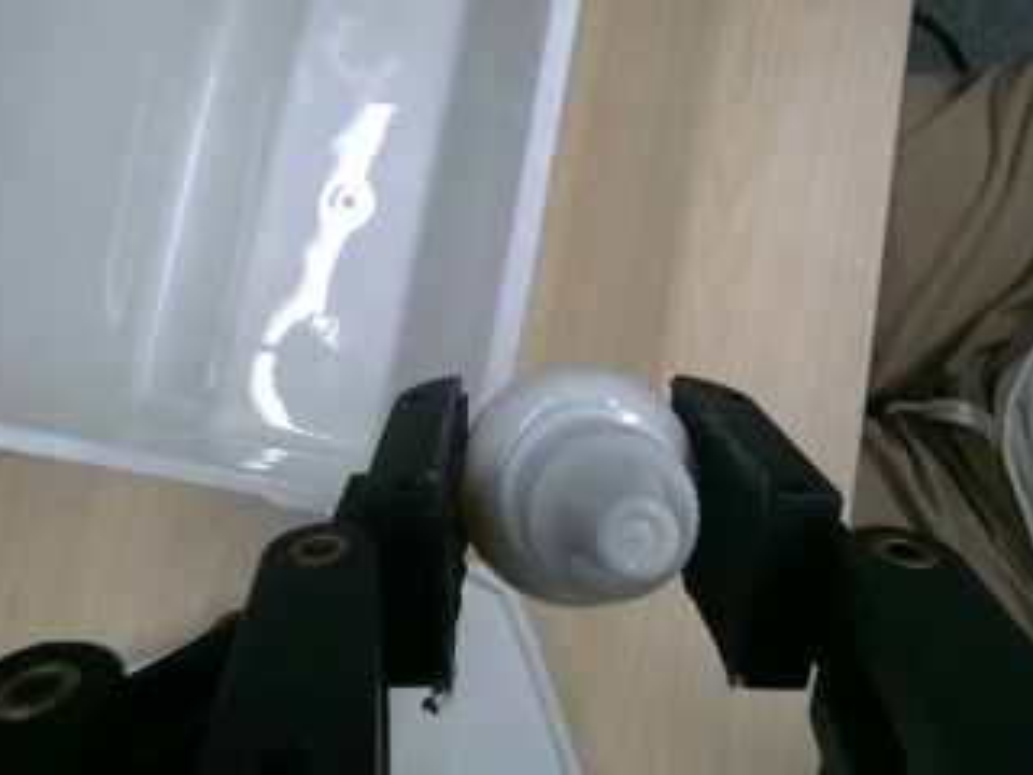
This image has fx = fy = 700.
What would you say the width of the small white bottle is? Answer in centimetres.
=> 2.9 cm
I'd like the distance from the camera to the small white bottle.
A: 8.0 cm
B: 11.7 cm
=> A
